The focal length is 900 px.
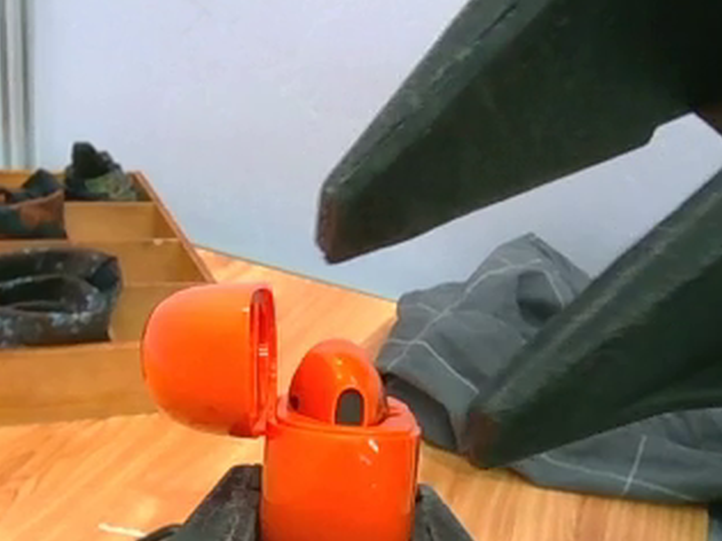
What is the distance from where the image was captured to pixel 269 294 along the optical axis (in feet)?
0.393

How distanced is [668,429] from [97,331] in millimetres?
368

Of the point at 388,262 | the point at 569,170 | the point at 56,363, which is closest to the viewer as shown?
the point at 569,170

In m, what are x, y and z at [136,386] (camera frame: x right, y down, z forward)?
(-0.140, 0.072, 0.548)

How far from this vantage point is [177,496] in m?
0.485

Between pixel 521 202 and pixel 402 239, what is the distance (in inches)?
27.16

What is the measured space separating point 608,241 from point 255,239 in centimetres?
34.5

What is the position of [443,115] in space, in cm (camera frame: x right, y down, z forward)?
(1.1, -2.0, 12.0)

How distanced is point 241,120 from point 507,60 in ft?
2.568

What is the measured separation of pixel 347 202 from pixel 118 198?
700 mm

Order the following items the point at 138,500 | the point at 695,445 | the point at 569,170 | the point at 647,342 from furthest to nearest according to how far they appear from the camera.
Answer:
the point at 695,445 > the point at 138,500 > the point at 569,170 > the point at 647,342

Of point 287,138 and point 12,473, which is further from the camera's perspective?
point 287,138

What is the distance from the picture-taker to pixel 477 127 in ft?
0.412

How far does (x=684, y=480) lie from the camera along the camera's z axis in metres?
0.544

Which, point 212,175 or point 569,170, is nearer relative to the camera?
point 569,170

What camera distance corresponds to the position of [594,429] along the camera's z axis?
10.3 centimetres

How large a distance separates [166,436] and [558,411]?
46.9cm

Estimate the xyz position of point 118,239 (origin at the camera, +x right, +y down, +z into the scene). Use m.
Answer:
(-0.205, -0.025, 0.759)

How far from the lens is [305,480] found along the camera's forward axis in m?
0.106

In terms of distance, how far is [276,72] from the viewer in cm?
85.6

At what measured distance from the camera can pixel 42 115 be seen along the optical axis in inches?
37.73

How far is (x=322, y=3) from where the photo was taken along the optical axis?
0.823 meters

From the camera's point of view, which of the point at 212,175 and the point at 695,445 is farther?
the point at 212,175
